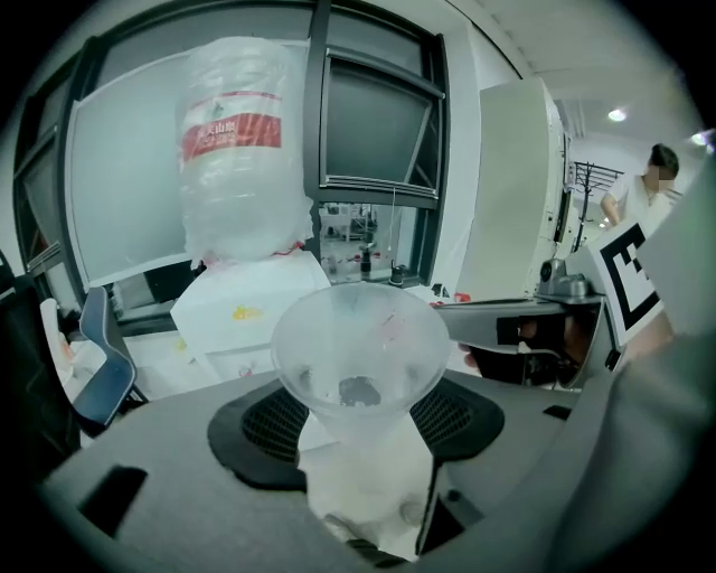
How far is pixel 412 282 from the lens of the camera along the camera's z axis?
137.0 cm

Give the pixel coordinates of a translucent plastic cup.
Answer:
(358, 355)

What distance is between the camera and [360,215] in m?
1.23

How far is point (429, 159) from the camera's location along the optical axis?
1027 millimetres

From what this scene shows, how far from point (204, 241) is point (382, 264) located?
1515mm

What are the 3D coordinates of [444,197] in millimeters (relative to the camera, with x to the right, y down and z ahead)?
(616, -617, 1061)

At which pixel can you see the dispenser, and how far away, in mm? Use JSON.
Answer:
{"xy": [262, 302], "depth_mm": 256}

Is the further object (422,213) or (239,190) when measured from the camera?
(422,213)

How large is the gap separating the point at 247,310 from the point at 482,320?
308mm

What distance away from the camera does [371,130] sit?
889 millimetres

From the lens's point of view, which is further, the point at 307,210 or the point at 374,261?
the point at 374,261

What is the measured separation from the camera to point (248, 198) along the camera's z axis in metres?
0.23

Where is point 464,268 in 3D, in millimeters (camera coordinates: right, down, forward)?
(718, -104, 1034)

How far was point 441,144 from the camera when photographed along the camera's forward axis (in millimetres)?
915

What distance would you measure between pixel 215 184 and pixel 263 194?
3.10 inches

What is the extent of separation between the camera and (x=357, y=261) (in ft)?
4.72

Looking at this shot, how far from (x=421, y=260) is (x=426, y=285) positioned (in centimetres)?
22.2

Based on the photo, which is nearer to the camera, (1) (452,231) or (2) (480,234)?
(2) (480,234)

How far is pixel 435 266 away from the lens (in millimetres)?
1281
